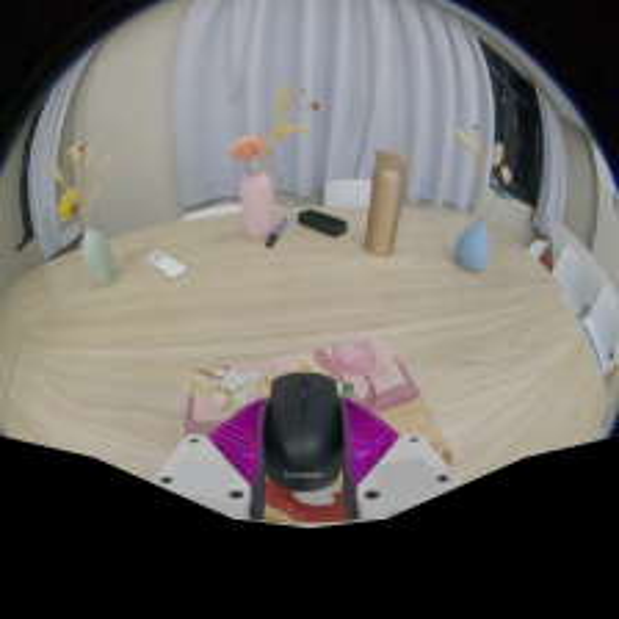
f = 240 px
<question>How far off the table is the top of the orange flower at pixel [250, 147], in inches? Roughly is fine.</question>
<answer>9</answer>
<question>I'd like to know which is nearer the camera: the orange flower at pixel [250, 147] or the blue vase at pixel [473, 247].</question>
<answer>orange flower</answer>
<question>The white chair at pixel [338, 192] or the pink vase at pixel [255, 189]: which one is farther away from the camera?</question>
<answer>white chair</answer>
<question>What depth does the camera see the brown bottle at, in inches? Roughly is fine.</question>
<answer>14</answer>
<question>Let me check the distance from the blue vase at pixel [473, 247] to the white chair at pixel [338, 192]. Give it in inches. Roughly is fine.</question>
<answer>29</answer>
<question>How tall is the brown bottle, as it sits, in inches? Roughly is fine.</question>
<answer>8</answer>
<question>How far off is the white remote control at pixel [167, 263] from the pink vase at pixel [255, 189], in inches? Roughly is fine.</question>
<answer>9</answer>
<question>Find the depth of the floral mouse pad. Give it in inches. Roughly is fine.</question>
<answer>11</answer>
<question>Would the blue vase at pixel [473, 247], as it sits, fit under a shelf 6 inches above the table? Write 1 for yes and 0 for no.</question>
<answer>1</answer>
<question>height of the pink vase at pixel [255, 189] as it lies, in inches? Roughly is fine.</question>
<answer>5</answer>
